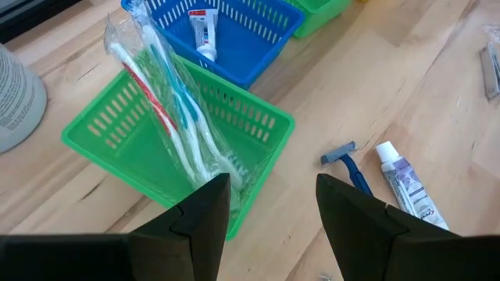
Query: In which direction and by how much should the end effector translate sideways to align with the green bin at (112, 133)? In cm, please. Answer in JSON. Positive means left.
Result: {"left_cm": 13.7}
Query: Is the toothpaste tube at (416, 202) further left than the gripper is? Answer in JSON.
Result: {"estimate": false}
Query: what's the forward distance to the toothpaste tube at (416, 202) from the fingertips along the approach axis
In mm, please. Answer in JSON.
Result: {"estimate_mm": 113}
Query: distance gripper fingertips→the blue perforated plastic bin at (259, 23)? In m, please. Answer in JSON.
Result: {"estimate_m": 0.245}
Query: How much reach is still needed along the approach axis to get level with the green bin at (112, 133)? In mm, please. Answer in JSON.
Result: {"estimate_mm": 119}
